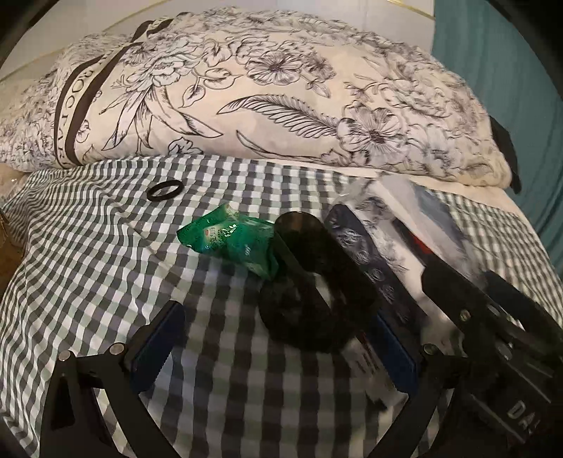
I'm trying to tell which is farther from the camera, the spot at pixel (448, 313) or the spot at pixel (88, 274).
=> The spot at pixel (88, 274)
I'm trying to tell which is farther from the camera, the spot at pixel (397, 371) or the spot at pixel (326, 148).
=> The spot at pixel (326, 148)
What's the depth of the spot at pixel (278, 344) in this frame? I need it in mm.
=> 113mm
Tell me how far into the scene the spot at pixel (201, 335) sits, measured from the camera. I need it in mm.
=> 114mm
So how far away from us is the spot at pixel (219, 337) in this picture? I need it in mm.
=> 114mm
